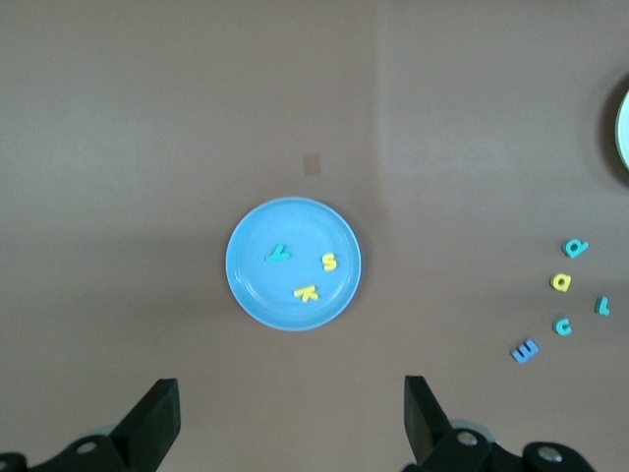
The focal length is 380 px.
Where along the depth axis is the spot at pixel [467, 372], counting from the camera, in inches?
That's 23.8 in.

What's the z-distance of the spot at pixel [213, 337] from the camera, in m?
I'd say 0.597 m.

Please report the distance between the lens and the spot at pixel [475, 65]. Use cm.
The depth is 53.9 cm.

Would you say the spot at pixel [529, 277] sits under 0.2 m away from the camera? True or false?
false

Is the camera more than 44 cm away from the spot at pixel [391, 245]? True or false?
true

